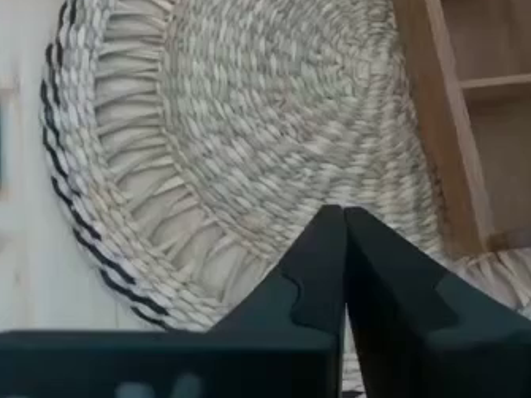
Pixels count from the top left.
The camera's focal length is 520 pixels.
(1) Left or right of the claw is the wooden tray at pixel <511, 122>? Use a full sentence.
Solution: Compared with the jaws, the wooden tray at pixel <511, 122> is off to the right.
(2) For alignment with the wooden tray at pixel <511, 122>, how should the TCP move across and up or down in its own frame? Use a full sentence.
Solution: The alignment correction needed for the wooden tray at pixel <511, 122> in the gripper's own frame is 116 mm right and 42 mm down.
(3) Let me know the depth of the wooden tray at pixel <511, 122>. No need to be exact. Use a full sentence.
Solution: The camera sees the wooden tray at pixel <511, 122> at a depth of 300 mm.
